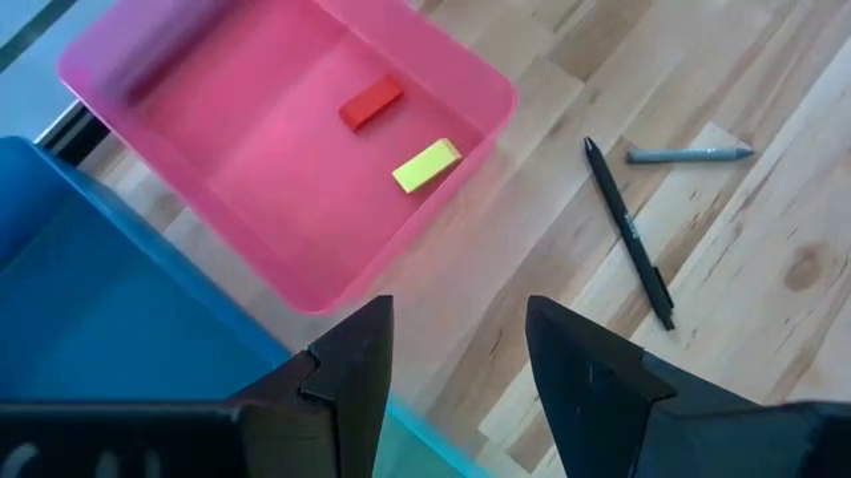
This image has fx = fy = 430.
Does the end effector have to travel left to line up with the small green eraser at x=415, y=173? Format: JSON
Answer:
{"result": true}
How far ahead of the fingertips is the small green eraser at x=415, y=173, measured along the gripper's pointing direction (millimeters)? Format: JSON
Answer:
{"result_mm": 216}
